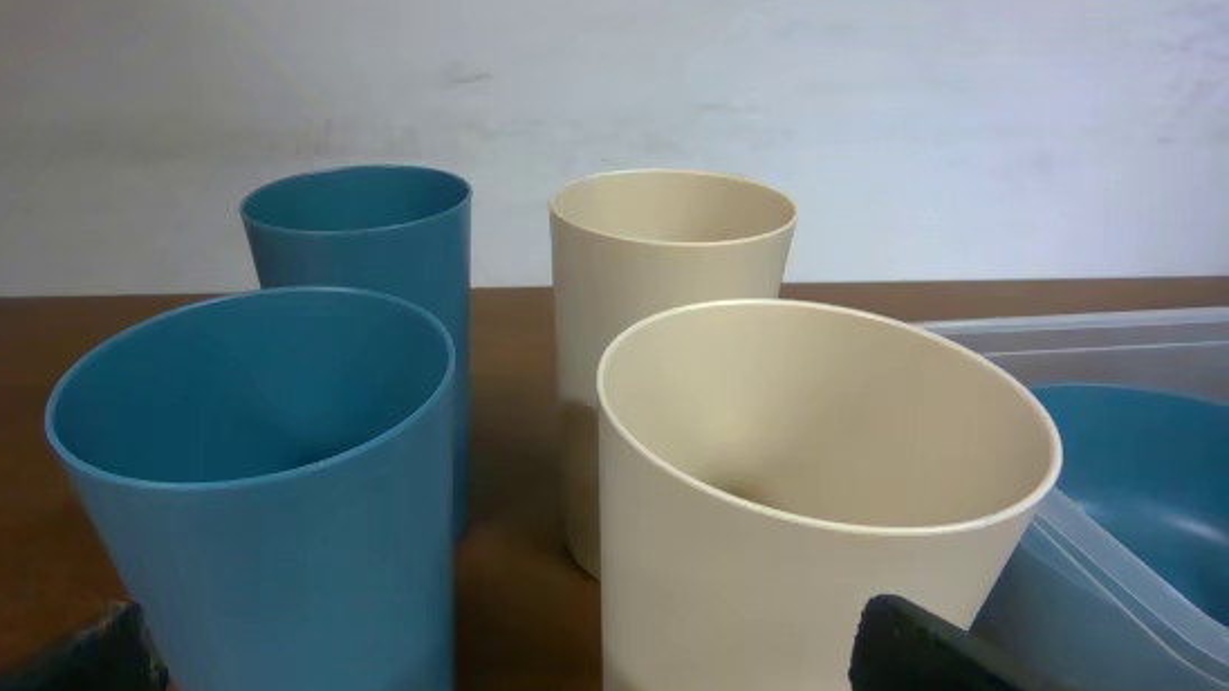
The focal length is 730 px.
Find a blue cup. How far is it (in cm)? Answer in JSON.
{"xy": [250, 422], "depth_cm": 20.9}
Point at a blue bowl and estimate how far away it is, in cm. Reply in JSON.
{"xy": [1147, 436], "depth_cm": 32.2}
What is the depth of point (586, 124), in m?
0.561
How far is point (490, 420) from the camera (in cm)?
44.9
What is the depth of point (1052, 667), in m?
0.237
